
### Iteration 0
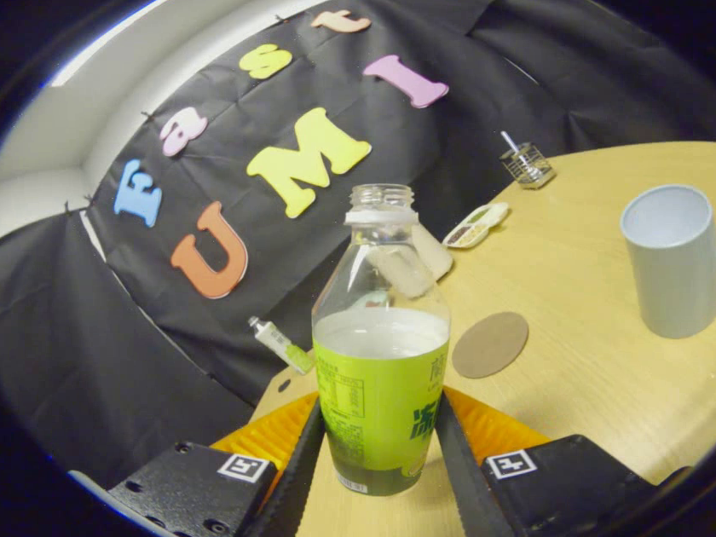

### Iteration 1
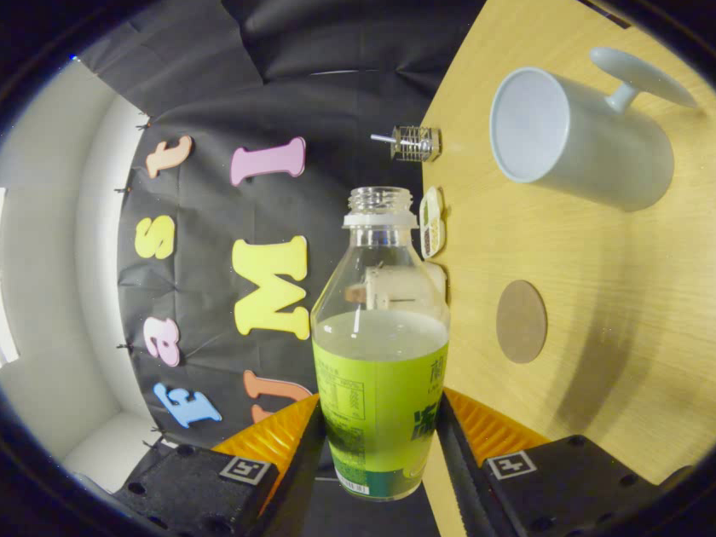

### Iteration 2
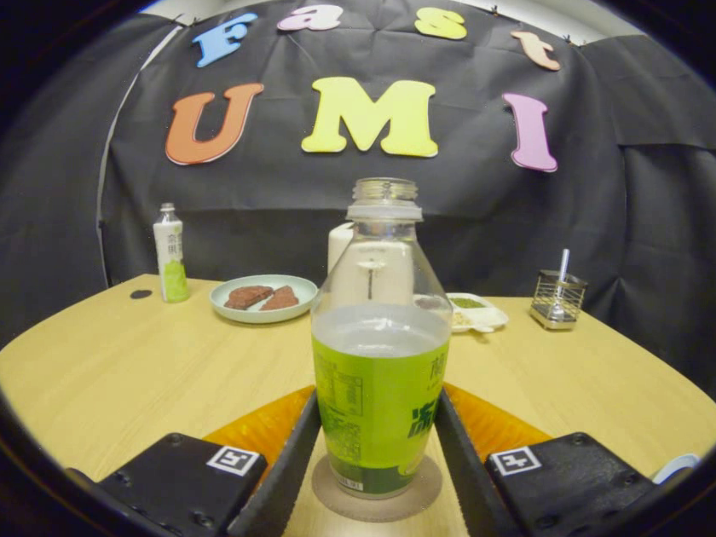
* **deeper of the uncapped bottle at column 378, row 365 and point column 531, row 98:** Point column 531, row 98
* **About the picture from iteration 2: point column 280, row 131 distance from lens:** 60.6 centimeters
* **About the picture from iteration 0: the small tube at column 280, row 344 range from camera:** 58.6 centimeters
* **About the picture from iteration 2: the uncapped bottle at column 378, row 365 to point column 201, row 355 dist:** 31.2 centimeters
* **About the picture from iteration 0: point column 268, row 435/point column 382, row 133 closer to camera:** Point column 268, row 435
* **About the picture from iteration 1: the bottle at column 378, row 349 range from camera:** 9.3 centimeters
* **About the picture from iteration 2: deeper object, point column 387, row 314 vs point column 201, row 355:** Point column 201, row 355
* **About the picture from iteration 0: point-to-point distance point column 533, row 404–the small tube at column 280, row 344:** 53.3 centimeters
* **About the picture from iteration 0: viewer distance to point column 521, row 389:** 19.6 centimeters
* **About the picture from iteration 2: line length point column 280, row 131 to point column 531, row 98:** 74.3 centimeters
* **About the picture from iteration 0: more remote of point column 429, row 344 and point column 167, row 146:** Point column 167, row 146
